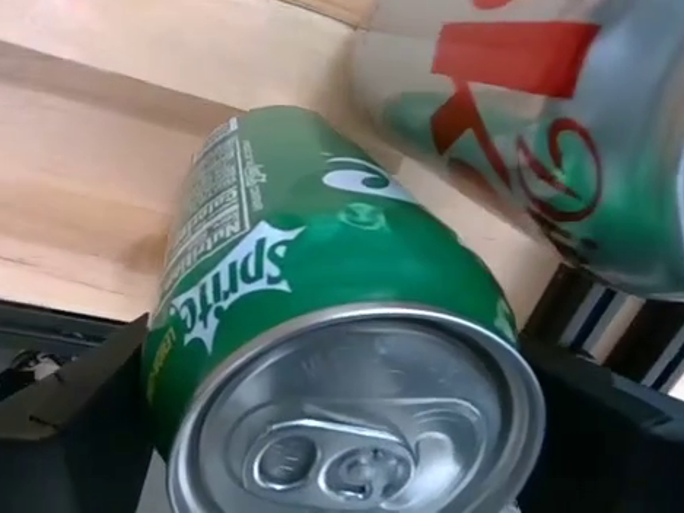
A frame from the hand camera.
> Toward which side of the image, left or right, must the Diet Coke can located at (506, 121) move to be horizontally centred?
left
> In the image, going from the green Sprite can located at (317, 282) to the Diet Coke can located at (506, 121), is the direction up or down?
up
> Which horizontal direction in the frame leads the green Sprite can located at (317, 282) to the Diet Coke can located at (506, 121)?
right
